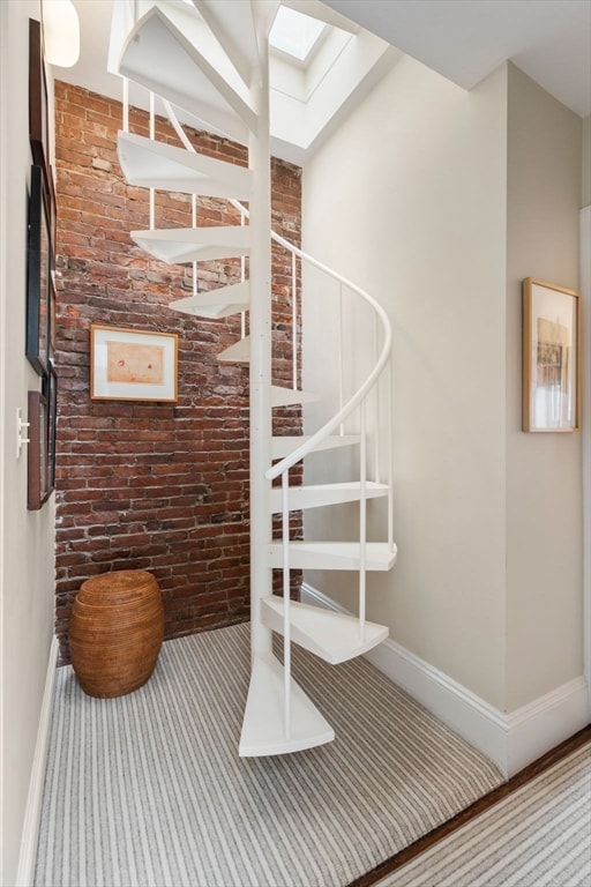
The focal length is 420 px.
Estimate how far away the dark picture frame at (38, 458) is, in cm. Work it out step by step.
Edge pixels: (37, 391), (37, 510)
True size ≈ 38.9 cm
Size in pixels = 510 - 391 = 119 px
Depth = focal length × true size / size in pixels = 420 × 38.9 / 119 = 137.3 cm
